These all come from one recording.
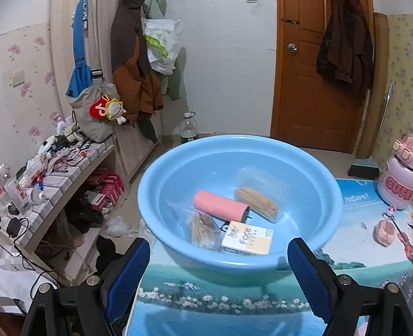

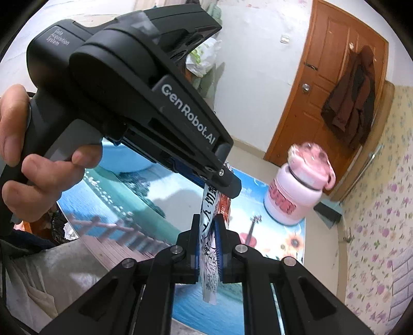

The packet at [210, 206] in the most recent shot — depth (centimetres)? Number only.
11.2
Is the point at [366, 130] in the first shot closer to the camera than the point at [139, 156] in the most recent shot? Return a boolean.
False
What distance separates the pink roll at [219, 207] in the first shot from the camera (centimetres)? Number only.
28.3
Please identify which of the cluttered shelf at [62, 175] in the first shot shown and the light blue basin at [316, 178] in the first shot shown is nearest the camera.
light blue basin
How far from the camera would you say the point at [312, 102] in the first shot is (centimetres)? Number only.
139.0
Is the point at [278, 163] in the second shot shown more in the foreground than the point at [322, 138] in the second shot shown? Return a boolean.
False
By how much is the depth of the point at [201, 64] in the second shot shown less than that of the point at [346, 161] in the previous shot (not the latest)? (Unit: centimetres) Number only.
42.6
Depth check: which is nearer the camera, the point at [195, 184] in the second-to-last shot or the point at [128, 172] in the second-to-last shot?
point at [195, 184] in the second-to-last shot
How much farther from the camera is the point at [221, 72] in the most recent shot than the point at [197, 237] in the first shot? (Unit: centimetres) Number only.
114.5
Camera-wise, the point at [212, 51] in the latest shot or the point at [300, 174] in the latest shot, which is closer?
point at [300, 174] in the latest shot
